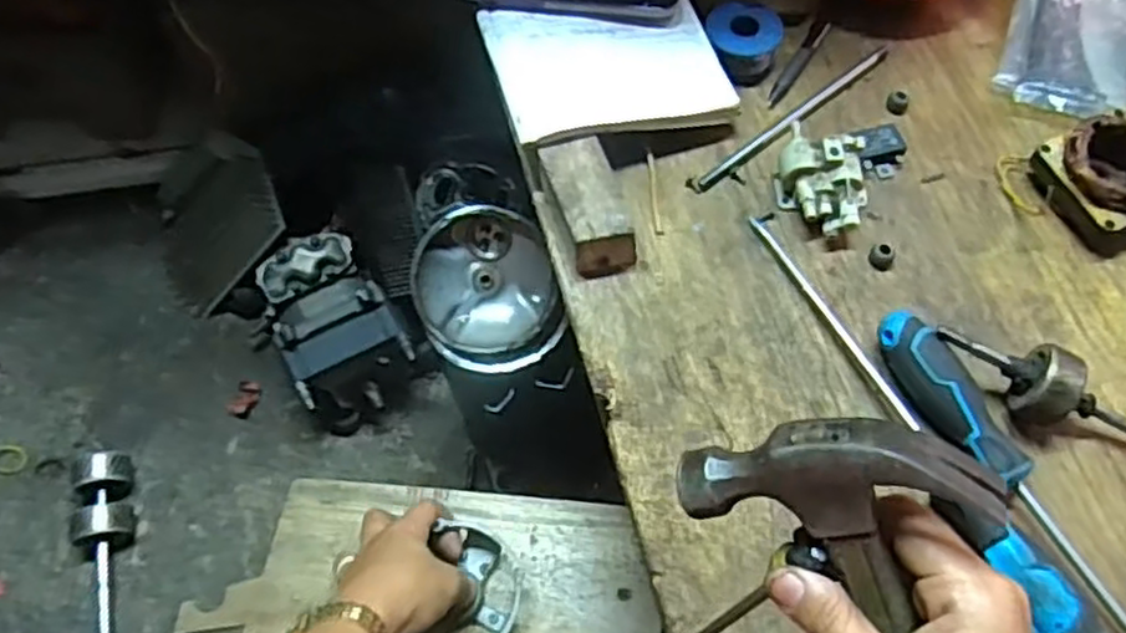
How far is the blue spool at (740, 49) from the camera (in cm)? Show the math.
Opposite edges: (743, 2), (743, 86)
Physical span ≈ 6.1 cm
Span in the image = 86 - 2 = 84 px
Focal length ≈ 870 px
Depth = focal length · physical span / span in the image = 870 · 6.1 / 84 = 63.2 cm
